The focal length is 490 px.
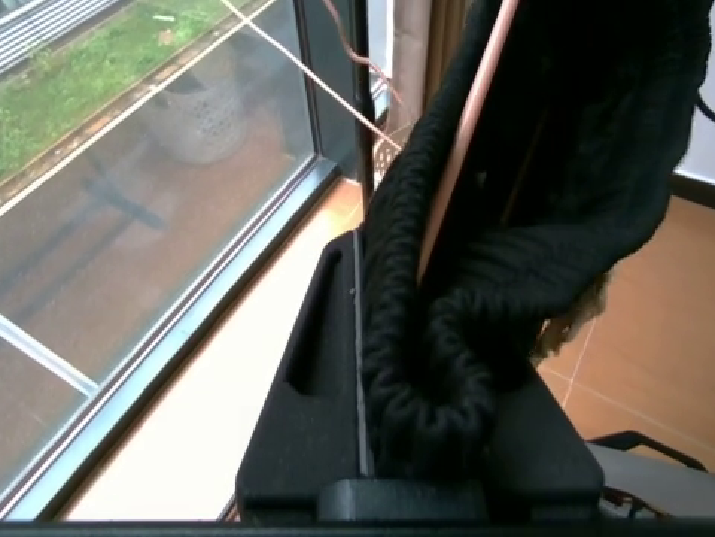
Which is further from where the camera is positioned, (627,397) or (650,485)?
(627,397)

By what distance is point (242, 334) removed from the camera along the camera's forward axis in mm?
1474

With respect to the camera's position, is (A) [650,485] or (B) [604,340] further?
(B) [604,340]

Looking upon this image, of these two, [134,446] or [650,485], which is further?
[134,446]

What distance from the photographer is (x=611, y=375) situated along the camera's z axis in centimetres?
130.4

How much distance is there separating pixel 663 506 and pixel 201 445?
1.05m

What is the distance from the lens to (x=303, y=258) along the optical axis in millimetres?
1628

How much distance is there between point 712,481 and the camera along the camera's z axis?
0.91 metres

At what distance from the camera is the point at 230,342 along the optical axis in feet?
4.78

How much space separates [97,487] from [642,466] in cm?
126.3

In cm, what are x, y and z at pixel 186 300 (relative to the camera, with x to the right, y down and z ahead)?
(-53.8, 9.8, 151.2)

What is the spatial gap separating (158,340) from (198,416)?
273mm

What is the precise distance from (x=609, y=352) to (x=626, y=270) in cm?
29.8

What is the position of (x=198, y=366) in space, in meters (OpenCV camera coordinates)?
(-0.468, 0.284, 1.413)

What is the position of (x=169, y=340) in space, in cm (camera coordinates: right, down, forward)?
(-56.6, 21.4, 143.7)

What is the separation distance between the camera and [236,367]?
140.9 cm

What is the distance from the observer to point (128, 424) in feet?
4.33

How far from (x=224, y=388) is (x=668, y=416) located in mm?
1180

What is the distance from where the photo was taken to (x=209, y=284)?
5.087 feet

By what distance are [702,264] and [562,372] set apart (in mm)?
631

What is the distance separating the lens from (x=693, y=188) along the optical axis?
1574 millimetres
